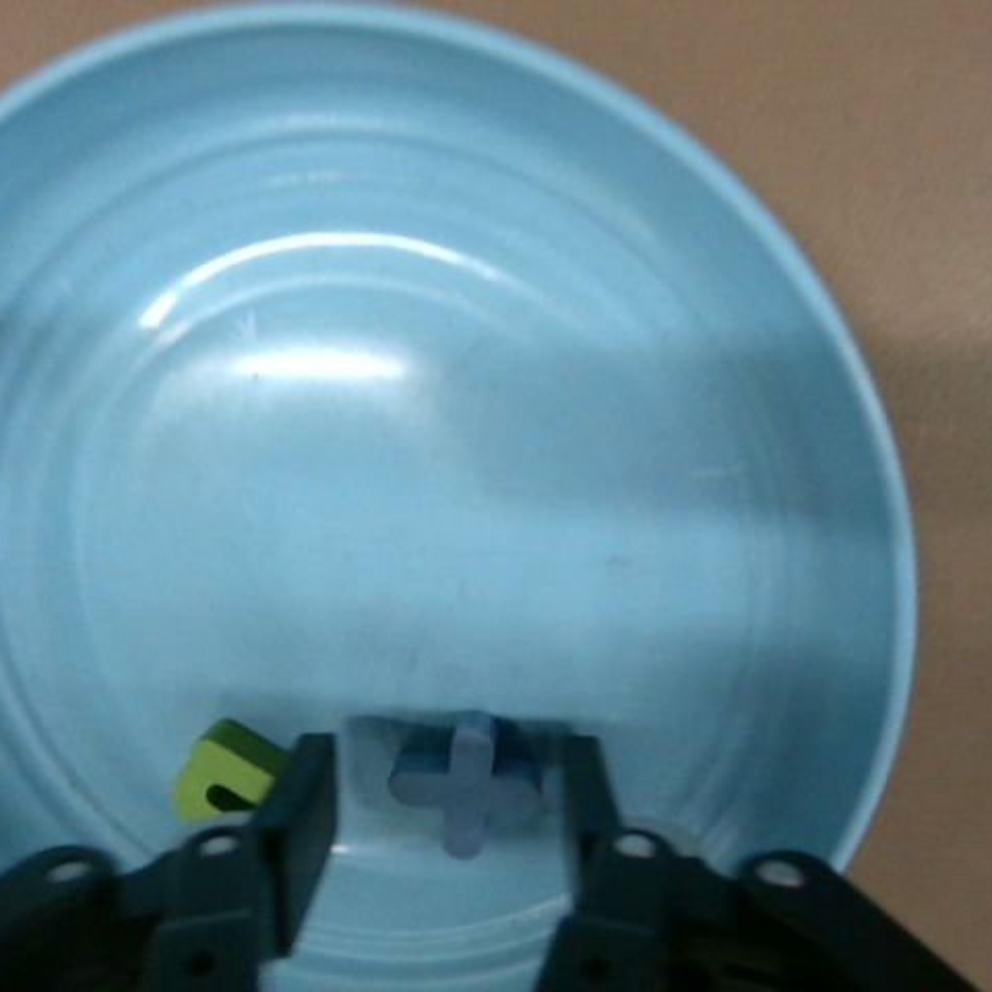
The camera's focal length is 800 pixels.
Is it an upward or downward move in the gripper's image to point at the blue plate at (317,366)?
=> up
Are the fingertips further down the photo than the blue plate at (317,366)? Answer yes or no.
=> yes
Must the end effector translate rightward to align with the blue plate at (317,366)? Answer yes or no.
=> no
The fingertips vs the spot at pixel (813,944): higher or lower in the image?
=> higher
